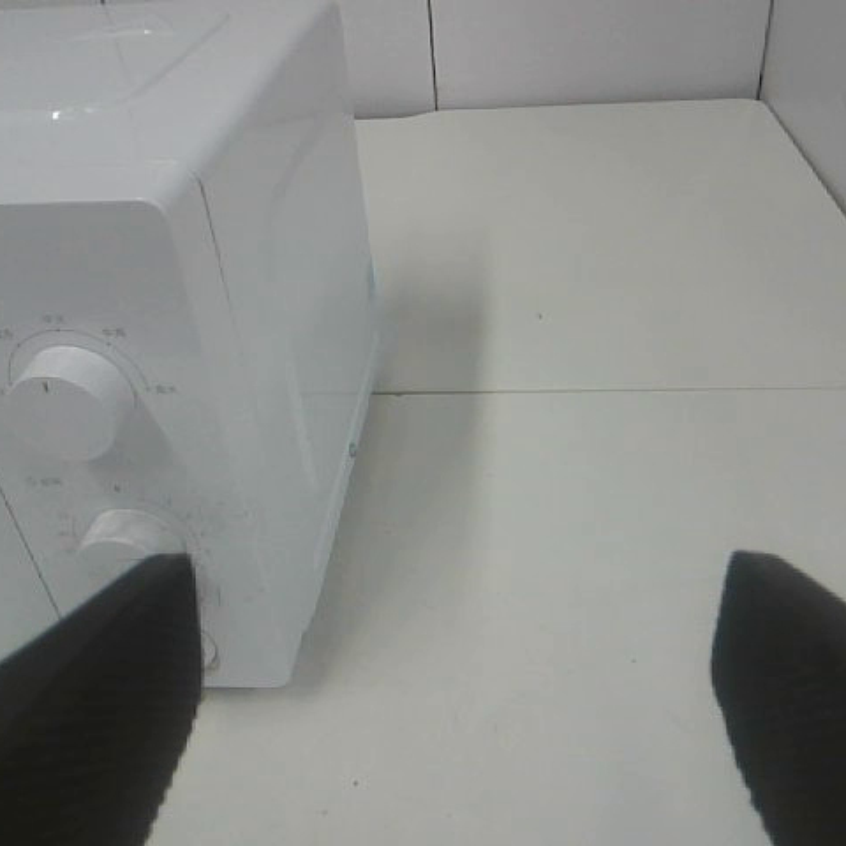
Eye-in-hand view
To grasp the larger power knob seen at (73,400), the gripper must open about 3.5 centimeters.
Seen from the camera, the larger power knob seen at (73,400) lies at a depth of 28.9 centimeters.
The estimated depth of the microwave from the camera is 28.3 centimeters.
